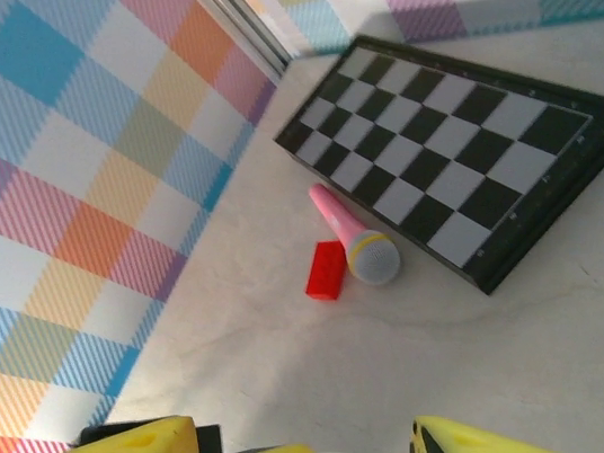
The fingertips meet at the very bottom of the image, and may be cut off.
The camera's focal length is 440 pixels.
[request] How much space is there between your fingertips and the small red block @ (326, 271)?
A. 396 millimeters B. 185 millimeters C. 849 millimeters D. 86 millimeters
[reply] A
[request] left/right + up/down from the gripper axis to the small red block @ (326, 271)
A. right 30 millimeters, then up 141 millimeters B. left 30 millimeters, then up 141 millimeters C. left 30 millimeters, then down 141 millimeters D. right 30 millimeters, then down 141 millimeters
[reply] D
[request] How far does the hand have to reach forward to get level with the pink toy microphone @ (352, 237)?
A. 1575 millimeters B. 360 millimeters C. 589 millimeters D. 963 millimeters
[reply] B
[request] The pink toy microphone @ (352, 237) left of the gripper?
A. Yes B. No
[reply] B
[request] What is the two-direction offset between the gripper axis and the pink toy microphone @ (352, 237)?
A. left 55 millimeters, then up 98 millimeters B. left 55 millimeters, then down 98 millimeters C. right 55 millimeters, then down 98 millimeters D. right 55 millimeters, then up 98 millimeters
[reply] C
